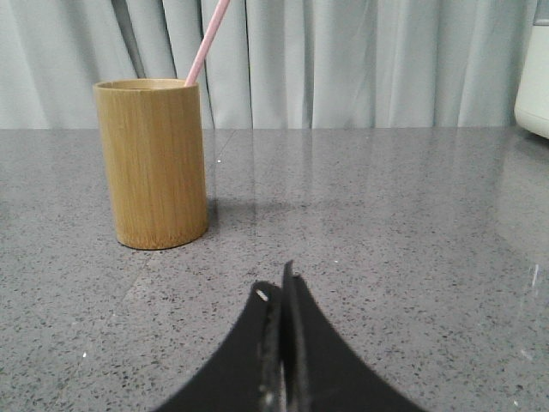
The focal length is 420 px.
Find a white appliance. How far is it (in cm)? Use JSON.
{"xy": [533, 72], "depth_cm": 60.0}
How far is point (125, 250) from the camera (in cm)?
35.5
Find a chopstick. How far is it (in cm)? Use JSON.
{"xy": [208, 41], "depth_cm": 32.9}
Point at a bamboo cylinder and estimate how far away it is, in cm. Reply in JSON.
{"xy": [155, 164], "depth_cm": 32.4}
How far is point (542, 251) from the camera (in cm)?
33.8
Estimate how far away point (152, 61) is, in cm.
73.4
